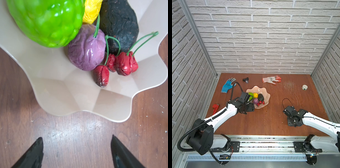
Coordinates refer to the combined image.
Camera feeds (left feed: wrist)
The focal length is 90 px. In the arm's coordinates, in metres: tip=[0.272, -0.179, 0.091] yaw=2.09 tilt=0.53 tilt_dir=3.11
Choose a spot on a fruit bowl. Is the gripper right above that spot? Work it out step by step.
Fruit bowl: at (61, 90)
Spot straight below the gripper: (64, 115)
Offset right in the picture ≈ -0.010 m
Offset up in the picture ≈ 0.046 m
Picture right, in the arm's axes = (cos(yaw), sin(yaw)) = (cos(2.09), sin(2.09)) = (-0.496, 0.868)
Picture up, in the arm's axes = (-sin(yaw), cos(yaw)) = (-0.868, -0.496)
Move = offset right × picture right + offset up × picture up = -0.010 × (-0.496, 0.868) + 0.046 × (-0.868, -0.496) = (-0.035, -0.031) m
New position = tip + move = (0.272, -0.179) + (-0.035, -0.031) = (0.237, -0.210) m
Length of the move = √((-0.035)² + (-0.031)²) = 0.047 m
Lined up (within 0.02 m)? 0.047 ≥ 0.02, so no
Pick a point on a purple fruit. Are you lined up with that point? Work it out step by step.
Purple fruit: at (86, 49)
Spot straight below the gripper: (64, 115)
Offset right in the picture ≈ 0.020 m
Offset up in the picture ≈ 0.094 m
Picture right, in the arm's axes = (cos(yaw), sin(yaw)) = (cos(2.09), sin(2.09)) = (-0.496, 0.868)
Picture up, in the arm's axes = (-sin(yaw), cos(yaw)) = (-0.868, -0.496)
Move = offset right × picture right + offset up × picture up = 0.020 × (-0.496, 0.868) + 0.094 × (-0.868, -0.496) = (-0.092, -0.029) m
New position = tip + move = (0.272, -0.179) + (-0.092, -0.029) = (0.180, -0.208) m
Length of the move = √((-0.092)² + (-0.029)²) = 0.096 m
Lined up (within 0.02 m)? 0.096 ≥ 0.02, so no
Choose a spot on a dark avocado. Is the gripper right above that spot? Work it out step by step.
Dark avocado: at (119, 26)
Spot straight below the gripper: (64, 115)
Offset right in the picture ≈ 0.069 m
Offset up in the picture ≈ 0.129 m
Picture right, in the arm's axes = (cos(yaw), sin(yaw)) = (cos(2.09), sin(2.09)) = (-0.496, 0.868)
Picture up, in the arm's axes = (-sin(yaw), cos(yaw)) = (-0.868, -0.496)
Move = offset right × picture right + offset up × picture up = 0.069 × (-0.496, 0.868) + 0.129 × (-0.868, -0.496) = (-0.146, -0.004) m
New position = tip + move = (0.272, -0.179) + (-0.146, -0.004) = (0.126, -0.183) m
Length of the move = √((-0.146)² + (-0.004)²) = 0.146 m
Lined up (within 0.02 m)? 0.146 ≥ 0.02, so no
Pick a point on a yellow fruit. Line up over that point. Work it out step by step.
Yellow fruit: at (91, 11)
Spot straight below the gripper: (64, 115)
Offset right in the picture ≈ 0.029 m
Offset up in the picture ≈ 0.146 m
Picture right, in the arm's axes = (cos(yaw), sin(yaw)) = (cos(2.09), sin(2.09)) = (-0.496, 0.868)
Picture up, in the arm's axes = (-sin(yaw), cos(yaw)) = (-0.868, -0.496)
Move = offset right × picture right + offset up × picture up = 0.029 × (-0.496, 0.868) + 0.146 × (-0.868, -0.496) = (-0.141, -0.047) m
New position = tip + move = (0.272, -0.179) + (-0.141, -0.047) = (0.131, -0.226) m
Length of the move = √((-0.141)² + (-0.047)²) = 0.149 m
Lined up before moving (within 0.02 m)? 0.149 ≥ 0.02, so no
